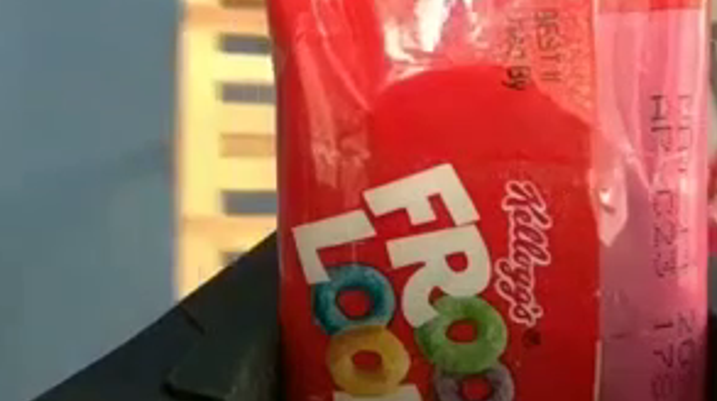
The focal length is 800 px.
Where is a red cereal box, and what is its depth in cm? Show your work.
Location: (493, 57)
Edge pixels: (282, 244), (703, 244)
Size in the image = 703 - 282 = 421 px
Physical size ≈ 4.0 cm
Distance = focal length · physical size / size in the image = 800 · 4.0 / 421 = 7.6 cm
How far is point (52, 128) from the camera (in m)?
0.497
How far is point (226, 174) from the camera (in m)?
0.332
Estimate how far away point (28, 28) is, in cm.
53.0
